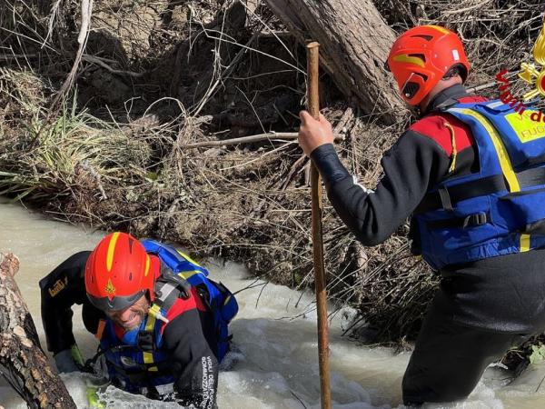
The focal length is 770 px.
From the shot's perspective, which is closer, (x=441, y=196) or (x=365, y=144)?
(x=441, y=196)

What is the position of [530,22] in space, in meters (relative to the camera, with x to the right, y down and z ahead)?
(1.89, -1.34, 5.57)

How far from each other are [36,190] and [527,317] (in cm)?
444

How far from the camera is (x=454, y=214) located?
2.96 m

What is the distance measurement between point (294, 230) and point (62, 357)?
70.1 inches

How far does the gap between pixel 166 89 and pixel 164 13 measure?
39.7 inches

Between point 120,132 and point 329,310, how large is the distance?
8.57 feet

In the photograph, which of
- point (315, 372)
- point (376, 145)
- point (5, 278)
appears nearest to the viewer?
point (5, 278)

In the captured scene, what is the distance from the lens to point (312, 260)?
507cm

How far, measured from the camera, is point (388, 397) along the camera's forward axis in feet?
13.7

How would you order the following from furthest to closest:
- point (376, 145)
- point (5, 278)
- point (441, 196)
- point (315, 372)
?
1. point (376, 145)
2. point (315, 372)
3. point (5, 278)
4. point (441, 196)

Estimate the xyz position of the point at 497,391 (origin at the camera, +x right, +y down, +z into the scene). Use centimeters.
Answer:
(120, 99, 405)

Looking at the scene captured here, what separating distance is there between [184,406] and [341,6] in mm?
2922

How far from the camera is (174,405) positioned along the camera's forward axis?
360 cm

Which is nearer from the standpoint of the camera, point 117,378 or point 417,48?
point 417,48

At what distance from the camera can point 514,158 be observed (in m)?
2.89

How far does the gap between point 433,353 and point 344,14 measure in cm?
270

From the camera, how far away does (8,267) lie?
3555 mm

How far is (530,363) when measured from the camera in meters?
4.21

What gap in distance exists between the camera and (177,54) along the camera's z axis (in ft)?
22.8

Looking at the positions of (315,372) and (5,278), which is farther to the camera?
(315,372)

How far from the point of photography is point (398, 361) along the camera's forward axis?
14.7ft

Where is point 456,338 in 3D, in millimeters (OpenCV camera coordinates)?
(771, 562, 3196)
